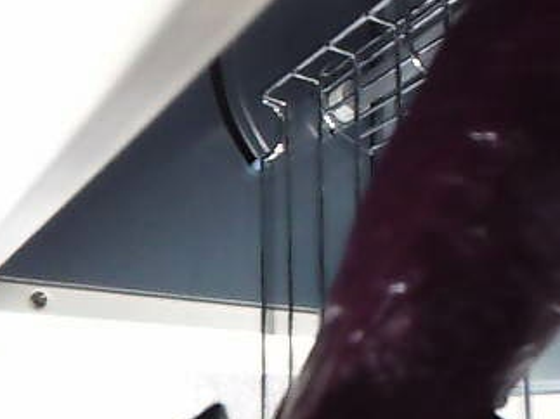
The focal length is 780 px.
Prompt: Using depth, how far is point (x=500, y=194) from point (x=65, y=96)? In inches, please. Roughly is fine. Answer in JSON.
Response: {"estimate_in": 3}

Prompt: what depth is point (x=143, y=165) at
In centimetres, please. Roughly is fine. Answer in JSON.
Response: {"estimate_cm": 30}

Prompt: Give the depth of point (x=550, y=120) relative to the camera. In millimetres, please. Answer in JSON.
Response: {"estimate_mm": 96}

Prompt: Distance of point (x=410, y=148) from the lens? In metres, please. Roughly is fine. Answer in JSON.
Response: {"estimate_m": 0.11}

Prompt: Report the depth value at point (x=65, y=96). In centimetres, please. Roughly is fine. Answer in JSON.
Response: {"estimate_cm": 12}

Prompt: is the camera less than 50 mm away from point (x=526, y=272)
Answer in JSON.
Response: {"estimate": false}

